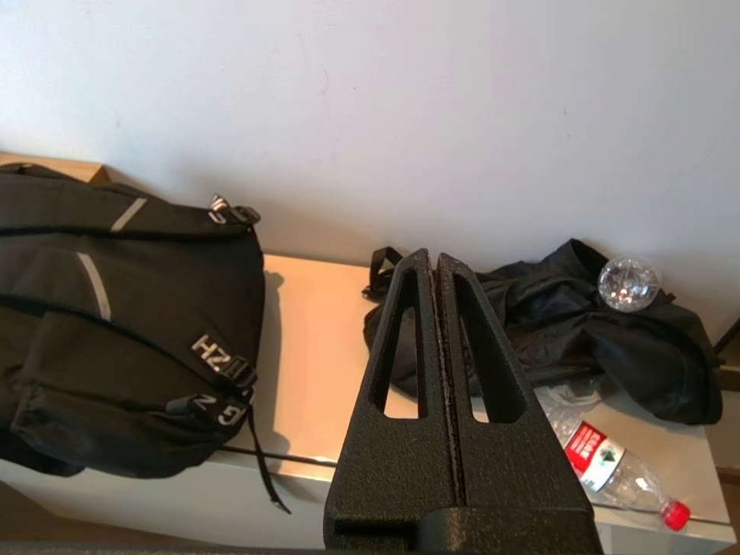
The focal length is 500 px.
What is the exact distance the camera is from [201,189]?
0.766 metres

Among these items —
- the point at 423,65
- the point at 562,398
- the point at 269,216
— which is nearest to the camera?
the point at 423,65

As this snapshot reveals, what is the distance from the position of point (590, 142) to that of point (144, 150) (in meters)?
0.604

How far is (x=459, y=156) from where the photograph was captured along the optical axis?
64.7cm

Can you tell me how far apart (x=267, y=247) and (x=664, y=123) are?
0.594m

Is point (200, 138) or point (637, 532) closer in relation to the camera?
point (637, 532)

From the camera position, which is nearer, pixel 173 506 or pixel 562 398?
pixel 562 398

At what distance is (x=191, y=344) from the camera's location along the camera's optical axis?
19.85 inches

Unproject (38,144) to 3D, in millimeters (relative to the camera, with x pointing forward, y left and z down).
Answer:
(755, 486, -195)

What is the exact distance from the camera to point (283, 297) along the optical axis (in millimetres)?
781

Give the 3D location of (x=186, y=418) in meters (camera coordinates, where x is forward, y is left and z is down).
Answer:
(0.485, 0.175, 0.136)

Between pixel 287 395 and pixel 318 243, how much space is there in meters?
0.258

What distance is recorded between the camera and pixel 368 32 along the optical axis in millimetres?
551

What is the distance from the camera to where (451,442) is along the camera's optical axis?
0.262 ft

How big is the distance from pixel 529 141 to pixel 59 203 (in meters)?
0.540

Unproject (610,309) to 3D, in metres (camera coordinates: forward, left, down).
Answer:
(0.602, -0.296, 0.039)

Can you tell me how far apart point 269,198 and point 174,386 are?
0.352m

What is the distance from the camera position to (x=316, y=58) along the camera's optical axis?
583mm

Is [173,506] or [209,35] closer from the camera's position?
[209,35]

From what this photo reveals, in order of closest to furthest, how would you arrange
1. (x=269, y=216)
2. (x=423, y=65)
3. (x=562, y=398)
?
(x=423, y=65) < (x=562, y=398) < (x=269, y=216)

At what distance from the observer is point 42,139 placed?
746mm

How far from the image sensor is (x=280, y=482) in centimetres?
63.4

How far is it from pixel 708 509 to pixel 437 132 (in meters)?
0.583
